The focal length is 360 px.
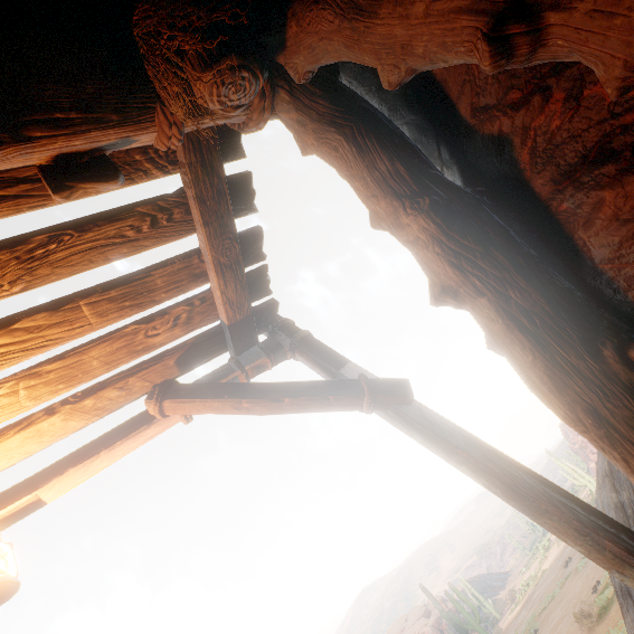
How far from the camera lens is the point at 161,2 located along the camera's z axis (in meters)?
1.46

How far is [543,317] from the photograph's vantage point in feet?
5.00

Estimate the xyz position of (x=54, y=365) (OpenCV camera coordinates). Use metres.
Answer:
(-1.90, 0.35, 2.58)

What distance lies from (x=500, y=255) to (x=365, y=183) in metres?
0.81

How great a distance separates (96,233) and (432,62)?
85.5 inches

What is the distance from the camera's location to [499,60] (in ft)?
3.44

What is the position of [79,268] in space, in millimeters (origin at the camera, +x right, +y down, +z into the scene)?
(-1584, -322, 2385)

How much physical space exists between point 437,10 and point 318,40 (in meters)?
0.71

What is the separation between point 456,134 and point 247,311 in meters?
2.19

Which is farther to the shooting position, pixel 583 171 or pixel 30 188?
pixel 30 188

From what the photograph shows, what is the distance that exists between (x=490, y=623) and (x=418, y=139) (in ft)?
135

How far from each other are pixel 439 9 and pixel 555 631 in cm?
1690

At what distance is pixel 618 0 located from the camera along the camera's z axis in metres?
0.84

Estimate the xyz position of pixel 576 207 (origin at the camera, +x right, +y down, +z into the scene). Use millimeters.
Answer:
(1051, -444, 1456)

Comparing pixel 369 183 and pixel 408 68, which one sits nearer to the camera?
pixel 408 68

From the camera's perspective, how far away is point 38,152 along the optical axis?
1.59 m

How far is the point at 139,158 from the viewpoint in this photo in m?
2.29

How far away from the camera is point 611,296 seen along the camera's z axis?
1502 millimetres

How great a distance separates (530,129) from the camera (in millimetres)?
1475

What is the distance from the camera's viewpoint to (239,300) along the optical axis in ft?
10.5

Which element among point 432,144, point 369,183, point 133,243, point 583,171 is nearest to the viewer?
point 583,171

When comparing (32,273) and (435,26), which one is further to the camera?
(32,273)

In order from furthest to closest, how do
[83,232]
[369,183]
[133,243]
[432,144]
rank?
1. [133,243]
2. [83,232]
3. [432,144]
4. [369,183]
